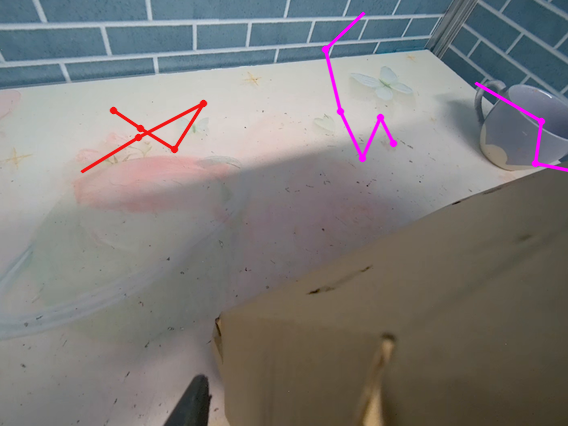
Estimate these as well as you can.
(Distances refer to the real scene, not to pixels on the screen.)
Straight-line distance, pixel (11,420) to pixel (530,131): 24.4 inches.
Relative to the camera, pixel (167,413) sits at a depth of 7.5 inches.
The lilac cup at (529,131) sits 16.1 inches from the camera.
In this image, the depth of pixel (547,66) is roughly 22.7 inches.
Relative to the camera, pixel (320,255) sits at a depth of 11.8 inches.
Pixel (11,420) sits 6.5 inches from the camera.
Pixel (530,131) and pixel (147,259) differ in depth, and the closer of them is pixel (147,259).
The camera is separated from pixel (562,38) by 21.8 inches.
